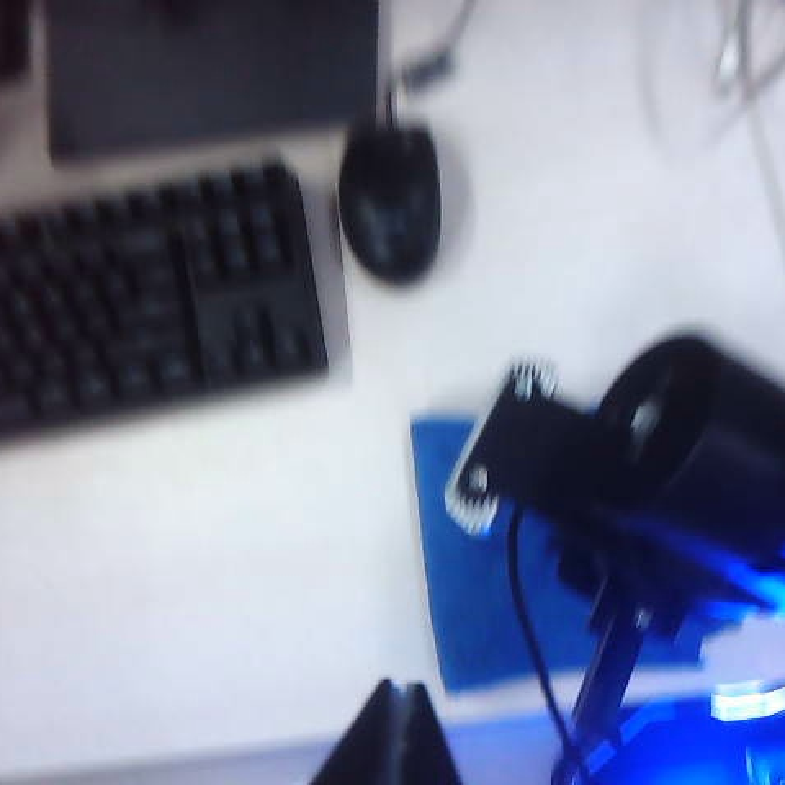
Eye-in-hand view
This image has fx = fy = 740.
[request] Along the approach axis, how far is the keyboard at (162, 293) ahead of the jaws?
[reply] ~34.5 cm
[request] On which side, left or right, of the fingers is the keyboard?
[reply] left
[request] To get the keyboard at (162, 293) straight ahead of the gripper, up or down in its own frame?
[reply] down
